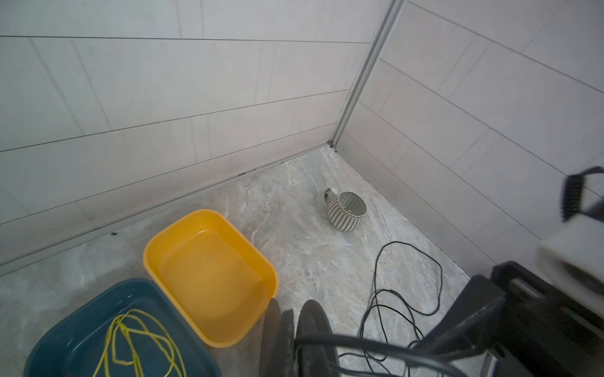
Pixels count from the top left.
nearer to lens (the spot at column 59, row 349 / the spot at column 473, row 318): spot at column 473, row 318
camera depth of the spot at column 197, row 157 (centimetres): 52.3
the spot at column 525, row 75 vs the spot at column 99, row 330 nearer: spot at column 99, row 330
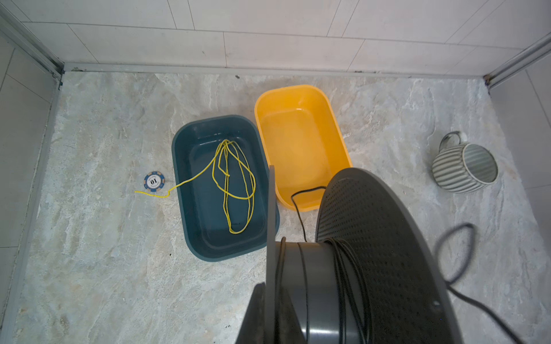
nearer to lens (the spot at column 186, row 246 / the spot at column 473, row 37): spot at column 186, row 246
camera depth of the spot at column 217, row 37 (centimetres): 43.0
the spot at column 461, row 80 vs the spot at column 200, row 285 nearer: spot at column 200, row 285
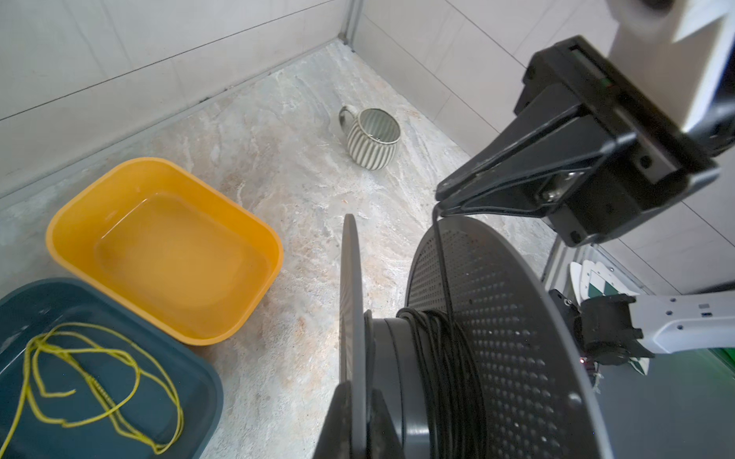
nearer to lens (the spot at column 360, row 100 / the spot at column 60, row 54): spot at column 60, row 54
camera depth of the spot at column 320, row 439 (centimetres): 6.4
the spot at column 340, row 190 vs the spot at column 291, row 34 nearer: spot at column 340, row 190
